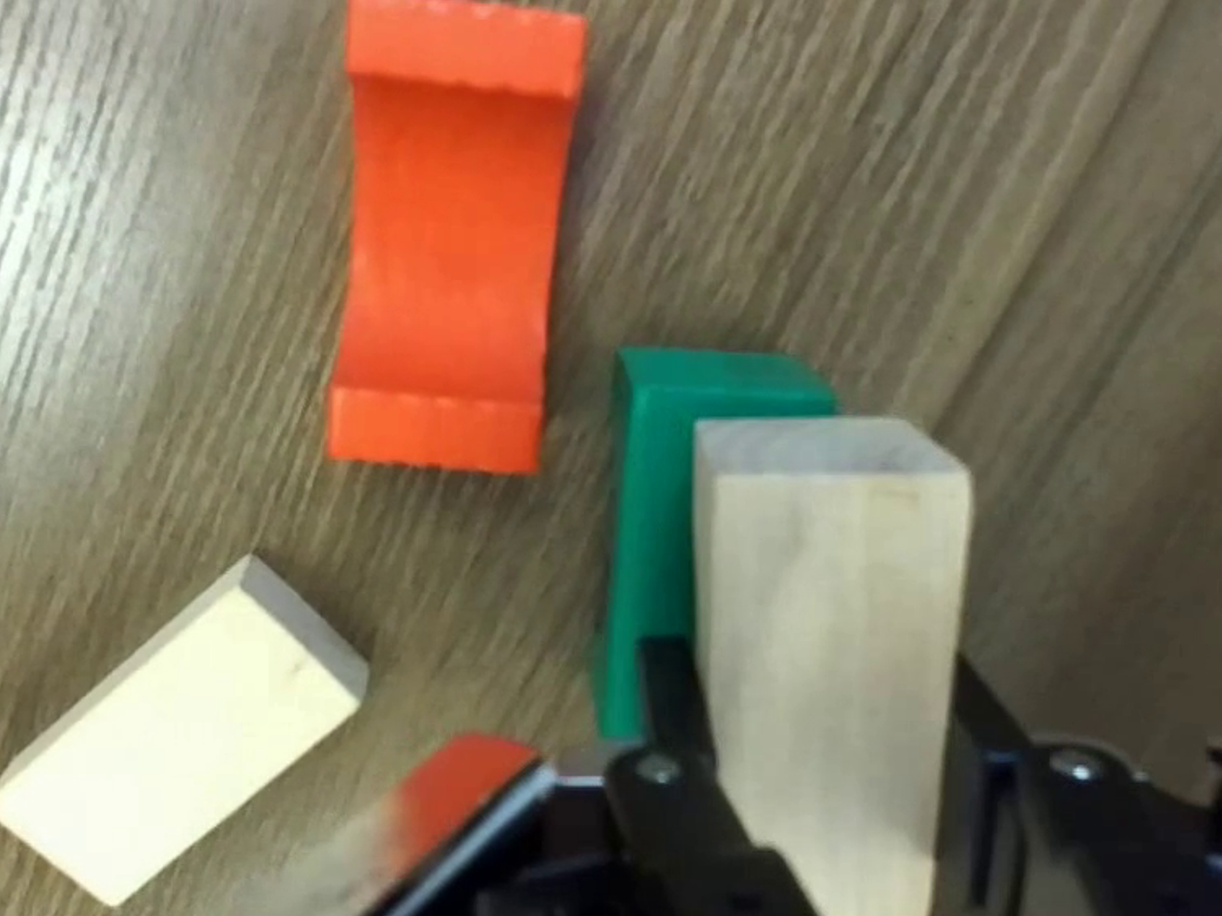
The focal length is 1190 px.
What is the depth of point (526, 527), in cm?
20.4
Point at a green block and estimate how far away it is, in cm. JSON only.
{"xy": [651, 532], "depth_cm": 17.5}
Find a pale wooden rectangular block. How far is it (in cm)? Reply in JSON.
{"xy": [838, 614], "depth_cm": 14.8}
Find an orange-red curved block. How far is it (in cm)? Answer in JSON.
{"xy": [454, 236], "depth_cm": 17.3}
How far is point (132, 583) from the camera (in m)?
0.202
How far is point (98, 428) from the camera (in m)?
0.192
